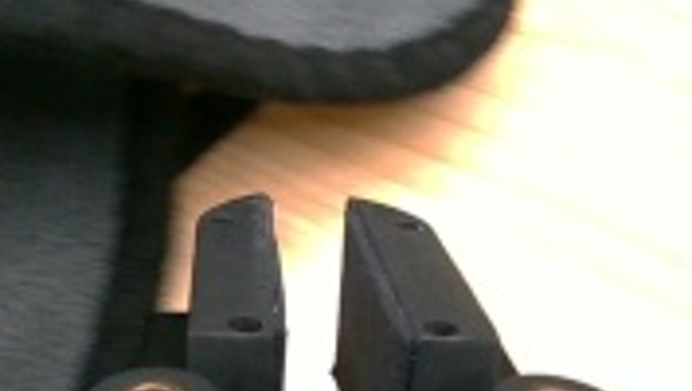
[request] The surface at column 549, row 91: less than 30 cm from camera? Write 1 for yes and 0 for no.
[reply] 1
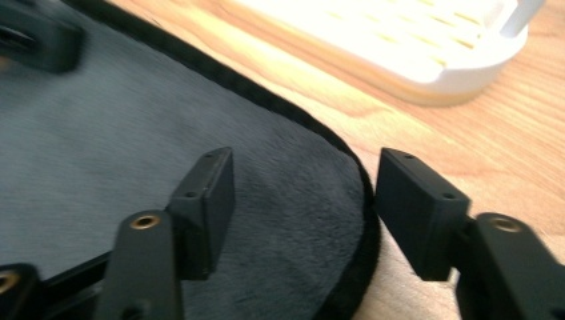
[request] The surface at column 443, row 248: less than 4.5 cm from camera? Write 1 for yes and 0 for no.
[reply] 0
